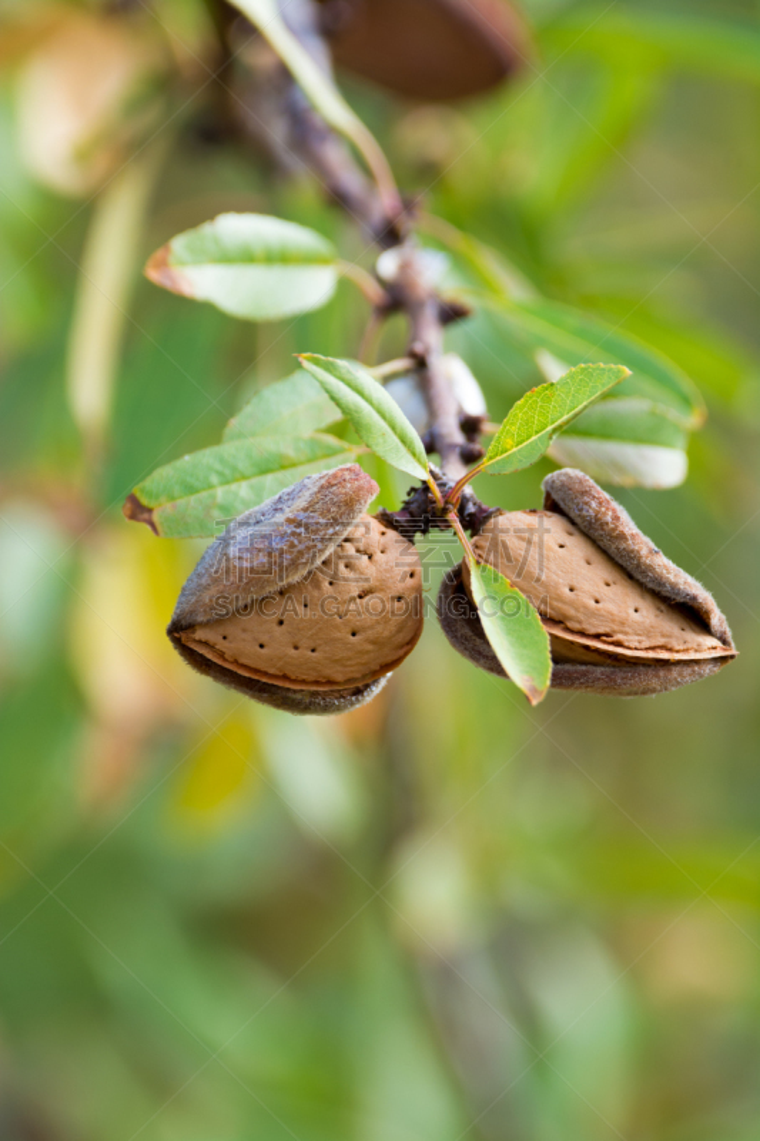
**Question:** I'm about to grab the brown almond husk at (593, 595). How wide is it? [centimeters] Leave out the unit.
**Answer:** 2.4

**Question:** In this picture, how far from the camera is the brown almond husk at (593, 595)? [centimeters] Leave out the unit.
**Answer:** 17.7

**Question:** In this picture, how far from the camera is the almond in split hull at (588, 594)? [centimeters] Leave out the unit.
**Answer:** 17.7

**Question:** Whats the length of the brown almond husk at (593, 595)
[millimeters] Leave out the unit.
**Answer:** 37

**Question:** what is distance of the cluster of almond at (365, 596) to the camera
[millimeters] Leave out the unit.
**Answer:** 175

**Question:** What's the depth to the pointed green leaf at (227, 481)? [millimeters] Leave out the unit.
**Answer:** 189

